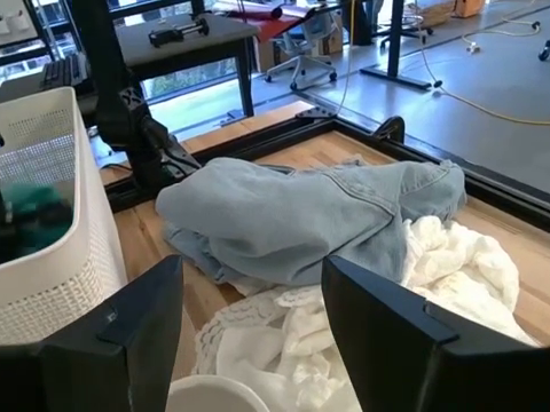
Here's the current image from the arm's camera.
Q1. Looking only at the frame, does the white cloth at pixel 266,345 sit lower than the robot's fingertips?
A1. Yes.

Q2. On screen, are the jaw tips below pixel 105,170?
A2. Yes.

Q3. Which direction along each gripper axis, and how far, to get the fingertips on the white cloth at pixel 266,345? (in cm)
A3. 2.4 cm to the right, 17.1 cm down, 16.5 cm forward.

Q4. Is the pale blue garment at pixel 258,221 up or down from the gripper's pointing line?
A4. Down.

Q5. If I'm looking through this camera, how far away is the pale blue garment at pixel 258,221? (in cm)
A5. Around 32.8 cm.

